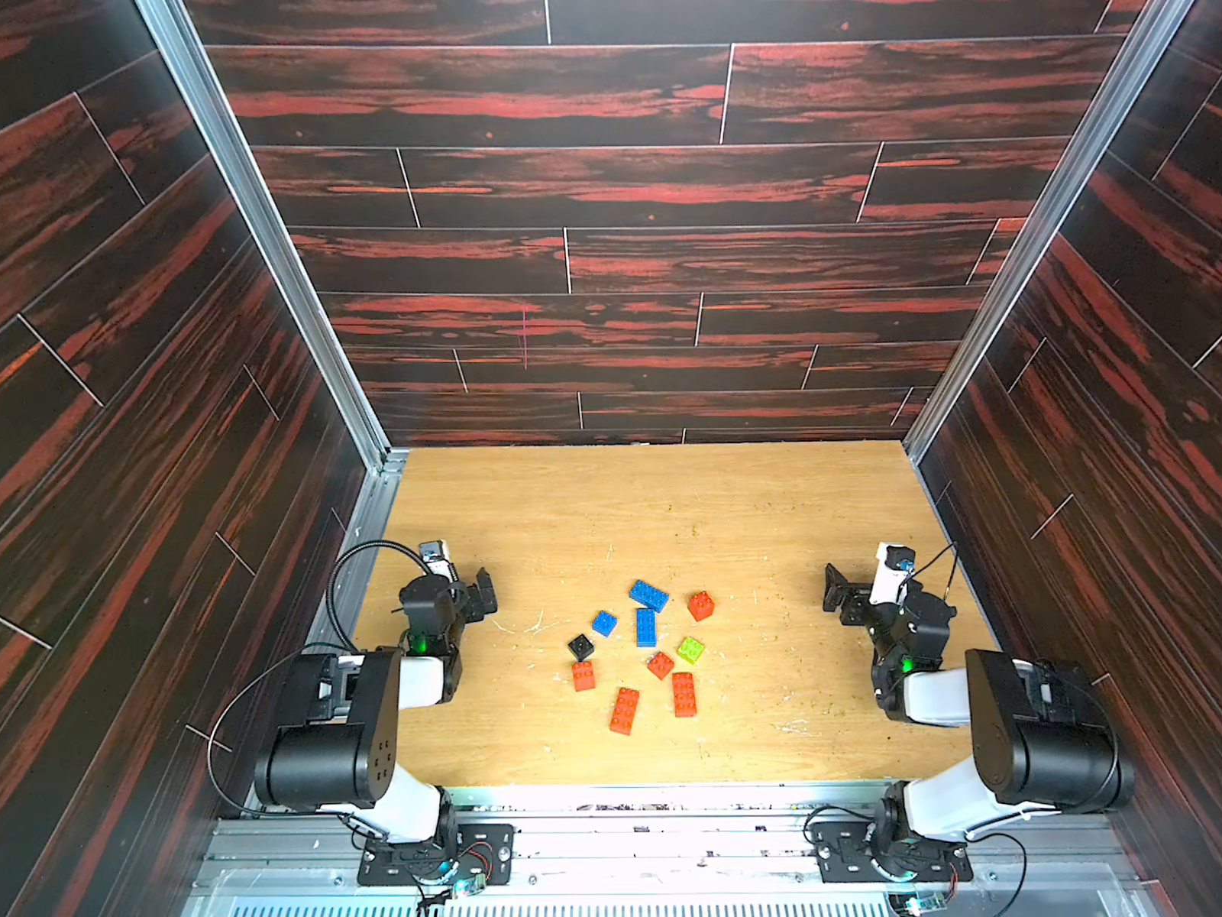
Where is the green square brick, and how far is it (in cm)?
(690, 649), 92.6 cm
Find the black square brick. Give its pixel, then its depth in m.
(580, 646), 0.924 m
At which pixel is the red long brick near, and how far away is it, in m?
(621, 720), 0.853 m
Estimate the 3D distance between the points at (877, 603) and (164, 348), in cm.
100.4
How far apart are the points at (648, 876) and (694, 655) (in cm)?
31.7
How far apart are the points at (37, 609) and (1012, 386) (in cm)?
132.2
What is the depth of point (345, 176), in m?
0.819
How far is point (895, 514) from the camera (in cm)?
112.9
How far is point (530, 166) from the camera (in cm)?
79.8
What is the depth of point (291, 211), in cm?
86.1
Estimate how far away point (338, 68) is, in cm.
71.6
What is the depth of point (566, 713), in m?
0.878
